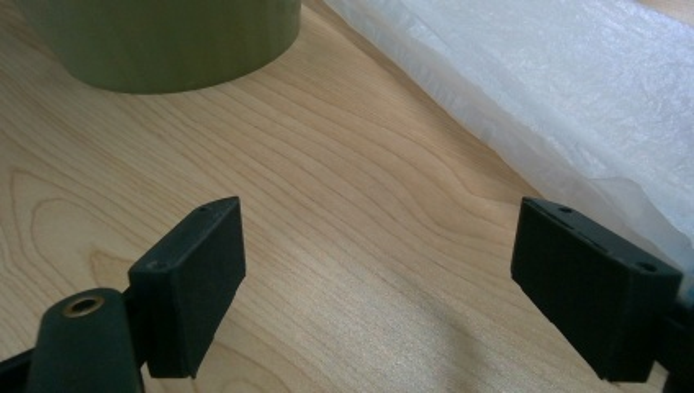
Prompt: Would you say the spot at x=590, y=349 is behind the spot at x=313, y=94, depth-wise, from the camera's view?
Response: no

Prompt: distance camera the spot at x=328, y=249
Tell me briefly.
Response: The spot at x=328, y=249 sits about 0.140m away.

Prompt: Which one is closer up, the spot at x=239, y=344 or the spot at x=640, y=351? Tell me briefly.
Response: It's the spot at x=640, y=351.

